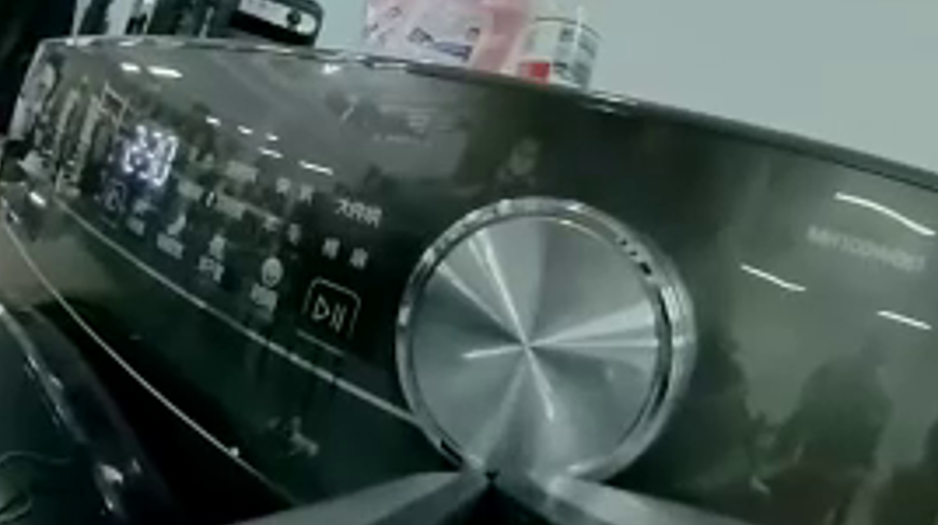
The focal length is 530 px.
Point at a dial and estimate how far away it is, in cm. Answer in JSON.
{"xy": [544, 330], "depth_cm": 10.3}
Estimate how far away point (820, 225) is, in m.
0.105
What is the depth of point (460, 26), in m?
0.510
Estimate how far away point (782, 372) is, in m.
0.103
